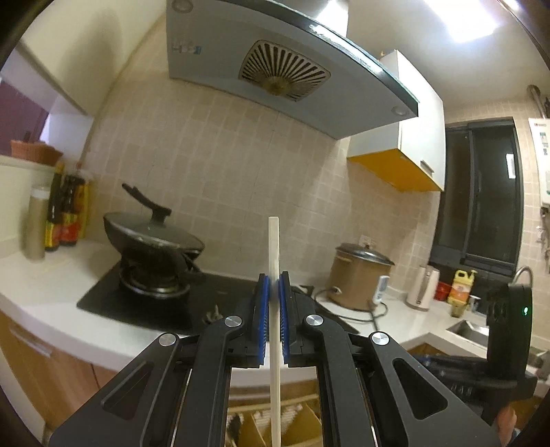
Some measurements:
Which one is farther, camera-wise: the black gas hob at column 155, row 309 or the brown slow cooker at column 359, row 279?
[1] the black gas hob
[2] the brown slow cooker

[2] the brown slow cooker

Less than 0.4 m from the camera: is that where pixel column 108, row 155 is?
[1] No
[2] Yes

[1] No

Measure how much further back pixel column 449, row 264 is relative to the range hood at column 275, row 69.
[1] 2.01 m
[2] 0.47 m
[3] 0.97 m

[2] 0.47 m

Of pixel column 156, row 96 and pixel column 141, row 337, is the latter farther from the camera?
[1] No
[2] Yes

[1] No

Tell me the distance from the viewpoint to the lidded wok at column 151, row 237.
[1] 0.24 m
[2] 0.09 m
[3] 0.39 m
[4] 0.15 m

[3] 0.39 m

Find which of pixel column 377, row 277 and pixel column 218, row 236 lies farther from the camera.
[1] pixel column 377, row 277
[2] pixel column 218, row 236

[2] pixel column 218, row 236

